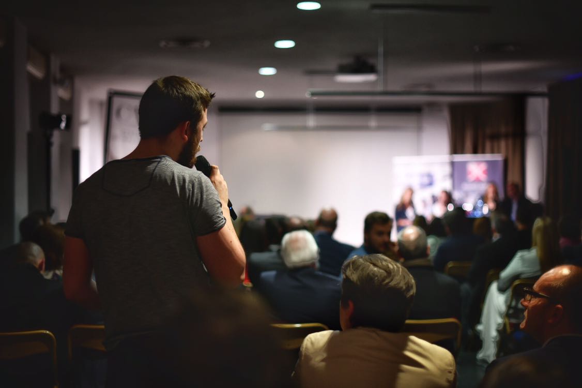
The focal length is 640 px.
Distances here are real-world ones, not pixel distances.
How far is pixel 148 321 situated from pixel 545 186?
1082 cm

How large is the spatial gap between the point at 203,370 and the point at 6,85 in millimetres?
6137

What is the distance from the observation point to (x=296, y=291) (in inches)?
127

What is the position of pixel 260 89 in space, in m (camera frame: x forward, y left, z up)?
(11.23, 0.54, 1.83)

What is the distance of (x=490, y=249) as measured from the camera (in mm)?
5223

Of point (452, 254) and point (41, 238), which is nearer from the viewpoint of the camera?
point (41, 238)

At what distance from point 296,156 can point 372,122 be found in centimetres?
175

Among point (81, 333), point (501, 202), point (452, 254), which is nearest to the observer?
point (81, 333)

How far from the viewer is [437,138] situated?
1364 centimetres

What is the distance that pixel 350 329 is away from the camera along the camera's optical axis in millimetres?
1822

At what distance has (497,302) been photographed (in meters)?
4.88

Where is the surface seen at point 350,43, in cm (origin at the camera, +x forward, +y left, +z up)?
(744, -68, 174)

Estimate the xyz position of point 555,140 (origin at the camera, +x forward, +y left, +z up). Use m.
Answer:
(10.82, -4.46, 0.89)

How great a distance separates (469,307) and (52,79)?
5.65m

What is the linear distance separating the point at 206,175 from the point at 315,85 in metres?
9.22

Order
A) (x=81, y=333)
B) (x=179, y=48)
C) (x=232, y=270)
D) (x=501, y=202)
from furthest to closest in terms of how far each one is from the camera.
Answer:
(x=501, y=202), (x=179, y=48), (x=81, y=333), (x=232, y=270)

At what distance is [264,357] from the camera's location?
0.72m

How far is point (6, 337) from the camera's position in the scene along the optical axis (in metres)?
2.75

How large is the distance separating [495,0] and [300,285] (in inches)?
146

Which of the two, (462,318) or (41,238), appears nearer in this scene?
(41,238)

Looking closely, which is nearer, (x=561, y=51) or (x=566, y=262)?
(x=566, y=262)

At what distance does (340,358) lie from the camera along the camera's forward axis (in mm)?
1772

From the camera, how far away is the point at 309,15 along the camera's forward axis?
20.0ft
